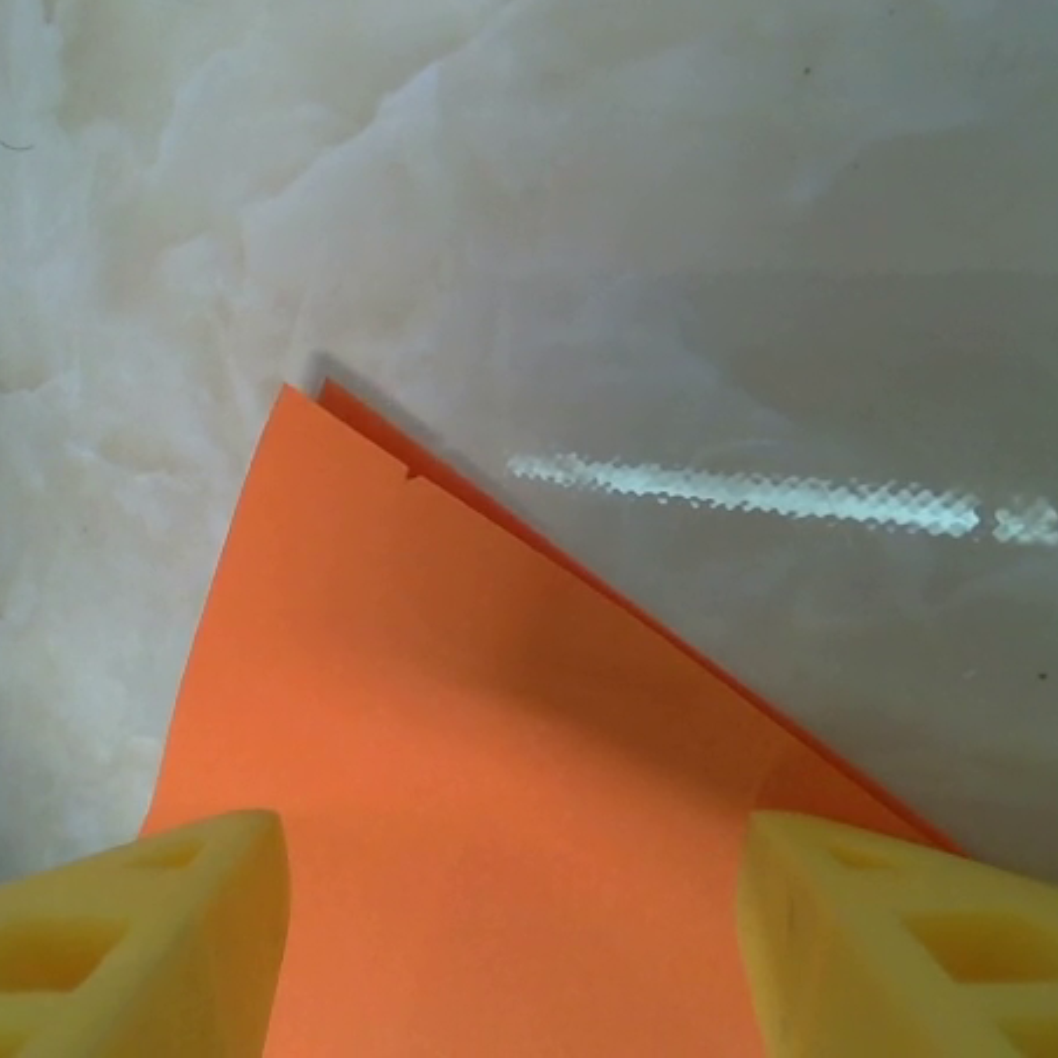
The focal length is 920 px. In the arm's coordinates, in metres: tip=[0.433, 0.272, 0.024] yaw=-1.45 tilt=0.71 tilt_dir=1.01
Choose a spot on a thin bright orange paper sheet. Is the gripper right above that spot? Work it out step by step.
Thin bright orange paper sheet: at (516, 782)
Spot straight below the gripper: (584, 814)
Gap right in the picture ≈ -0.009 m
Gap up in the picture ≈ 0.001 m
Picture right, in the arm's axes = (cos(yaw), sin(yaw)) = (cos(-1.45), sin(-1.45)) = (0.121, -0.993)
Picture up, in the arm's axes = (-sin(yaw), cos(yaw)) = (0.993, 0.121)
Move = gap right · picture right + gap up · picture up = -0.009 · (0.121, -0.993) + 0.001 · (0.993, 0.121) = (0.000, 0.009) m
New position = tip + move = (0.433, 0.272) + (0.000, 0.009) = (0.433, 0.281) m
Distance to move = √(0.000² + 0.009²) = 0.009 m
Lined up (within 0.02 m)? 0.009 < 0.02, so yes
